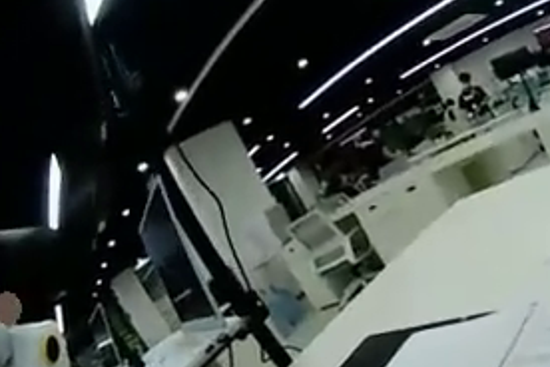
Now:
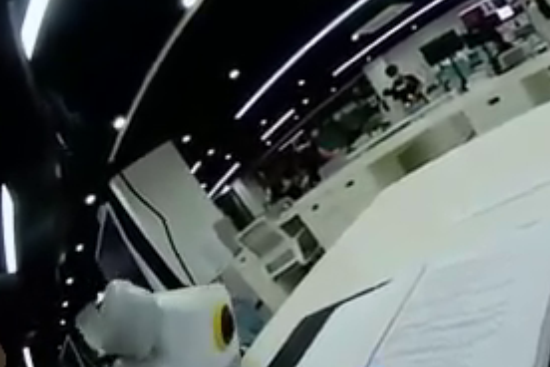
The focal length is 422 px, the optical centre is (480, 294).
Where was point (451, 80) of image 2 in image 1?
[520, 97]
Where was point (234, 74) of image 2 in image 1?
[302, 63]
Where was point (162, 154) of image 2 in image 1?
[220, 133]
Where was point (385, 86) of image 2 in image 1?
[452, 95]
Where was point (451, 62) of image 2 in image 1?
[521, 79]
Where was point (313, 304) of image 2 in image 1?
[380, 323]
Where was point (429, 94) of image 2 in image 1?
[496, 109]
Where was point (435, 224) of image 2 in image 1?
[531, 254]
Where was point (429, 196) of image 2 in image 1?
[516, 219]
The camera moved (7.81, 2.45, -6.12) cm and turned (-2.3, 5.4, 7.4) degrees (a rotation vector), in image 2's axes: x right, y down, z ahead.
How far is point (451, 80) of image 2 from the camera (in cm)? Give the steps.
Same point in image 1: (520, 97)
Lens distortion: too large to triangulate
Estimated depth ≈ 534.1 cm
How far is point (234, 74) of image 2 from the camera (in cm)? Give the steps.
Same point in image 1: (302, 63)
Lens distortion: too large to triangulate
Estimated depth ≈ 397.5 cm
